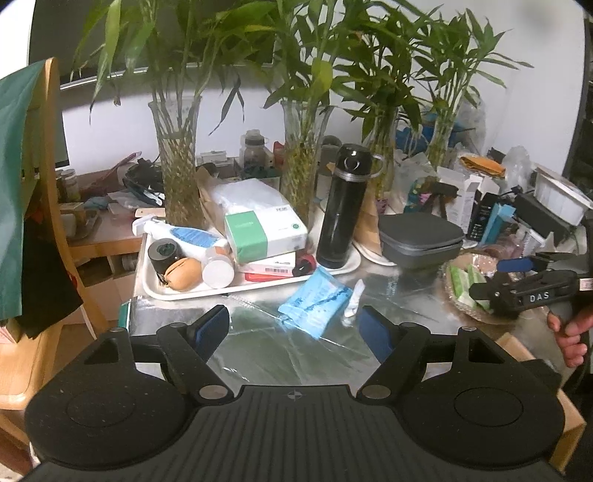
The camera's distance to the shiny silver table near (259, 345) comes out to 384 millimeters.
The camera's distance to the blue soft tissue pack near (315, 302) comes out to 440 millimeters.
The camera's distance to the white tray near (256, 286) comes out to 461 millimeters.
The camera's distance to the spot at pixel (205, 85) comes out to 405 millimeters.
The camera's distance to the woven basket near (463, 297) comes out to 472 millimeters.
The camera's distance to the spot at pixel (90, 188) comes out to 788 millimeters.
